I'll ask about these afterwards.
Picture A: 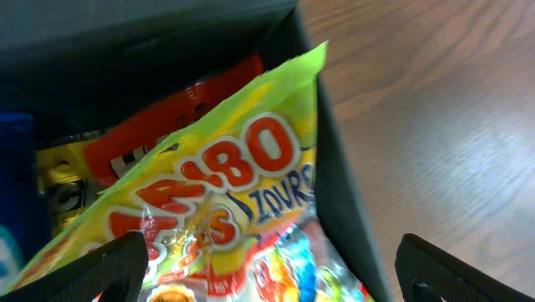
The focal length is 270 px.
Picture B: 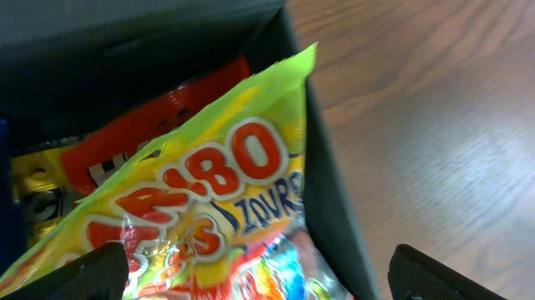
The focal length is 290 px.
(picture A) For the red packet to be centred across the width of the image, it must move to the right.
